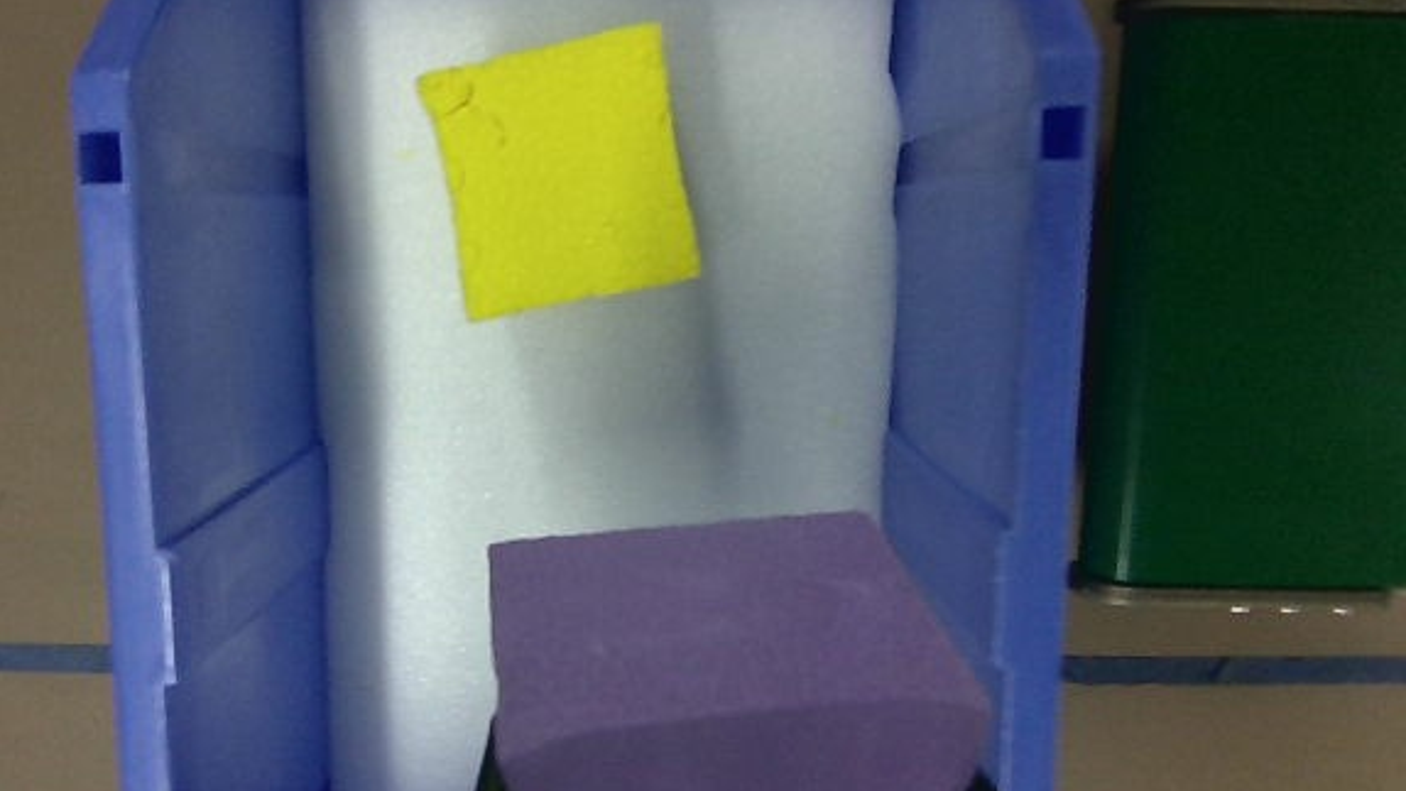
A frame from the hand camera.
the yellow foam block near (554, 135) how wide
Give it in centimeters. Return JSON.
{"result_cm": 5.3}
The purple block near (745, 716) vs the yellow foam block near (554, 135), which is nearer the lens? Return JSON.
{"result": "purple block"}
